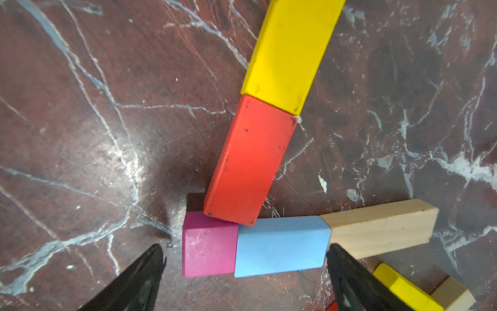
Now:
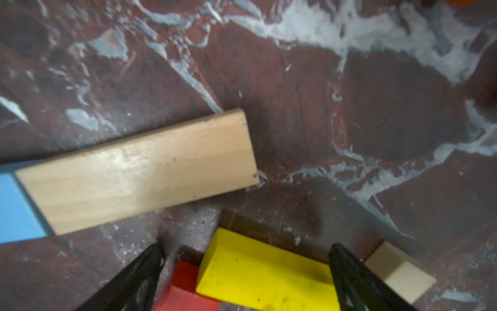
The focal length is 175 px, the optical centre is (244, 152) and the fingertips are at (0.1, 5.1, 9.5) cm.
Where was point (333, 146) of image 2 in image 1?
[448, 222]
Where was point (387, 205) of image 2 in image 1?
[457, 255]
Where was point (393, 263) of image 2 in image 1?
[460, 290]
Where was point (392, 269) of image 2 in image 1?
[459, 294]
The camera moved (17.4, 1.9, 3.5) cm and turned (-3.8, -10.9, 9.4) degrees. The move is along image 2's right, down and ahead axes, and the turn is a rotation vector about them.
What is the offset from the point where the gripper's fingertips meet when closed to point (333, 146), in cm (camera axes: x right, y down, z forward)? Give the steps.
Same point in image 1: (448, 222)
Lens distortion: small
With the camera's turn undone = (448, 222) rotated by (3.8, 10.9, -9.4) degrees = (556, 182)
Parallax in x = 556 - 333 = 223 px
Pixels from centre = 556 - 244 = 312 px
Depth = (focal length * move right - pixels from centre * move ahead) / parallax = (175 * 17.4 - 312 * 3.5) / 223 = (3045 - 1092) / 223 = 1953 / 223 = 8.8 cm
Right of the camera = (x - centre x) * depth / focal length = (333 - 244) * 8.8 / 175 = 4.5 cm
Down from the camera = (y - centre y) * depth / focal length = (146 - 152) * 8.8 / 175 = -0.3 cm
Offset = (right, down, depth) - fingertips = (4.5, -0.3, 8.8) - (0.1, 5.1, 9.5) = (4.4, -5.4, -0.7) cm
Between the fingers? no
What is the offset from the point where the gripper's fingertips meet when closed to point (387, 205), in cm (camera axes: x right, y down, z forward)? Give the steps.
Same point in image 1: (457, 255)
Lens distortion: small
With the camera's turn undone = (457, 255) rotated by (3.8, 10.9, -9.4) degrees = (574, 222)
Parallax in x = 574 - 387 = 187 px
Pixels from centre = 574 - 244 = 330 px
Depth = (focal length * move right - pixels from centre * move ahead) / parallax = (175 * 17.4 - 330 * 3.5) / 187 = (3045 - 1155) / 187 = 1890 / 187 = 10.1 cm
Right of the camera: about 8.3 cm
Down from the camera: about 2.9 cm
Offset = (right, down, depth) - fingertips = (8.3, 2.9, 10.1) - (0.1, 5.1, 9.5) = (8.2, -2.2, 0.6) cm
Between the fingers? no
